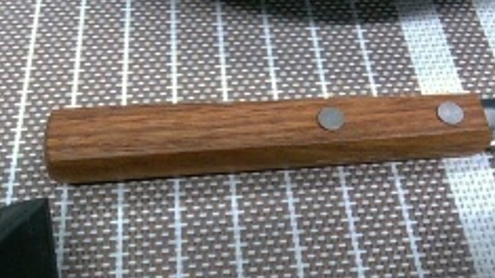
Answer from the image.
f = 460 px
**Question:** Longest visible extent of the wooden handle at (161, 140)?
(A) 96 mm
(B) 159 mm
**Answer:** (A) 96 mm

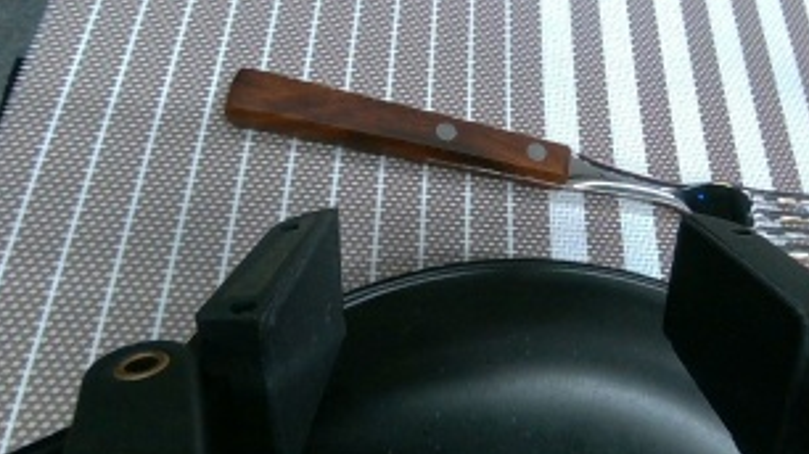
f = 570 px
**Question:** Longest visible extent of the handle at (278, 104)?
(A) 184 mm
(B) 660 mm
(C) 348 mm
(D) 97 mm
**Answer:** (D) 97 mm

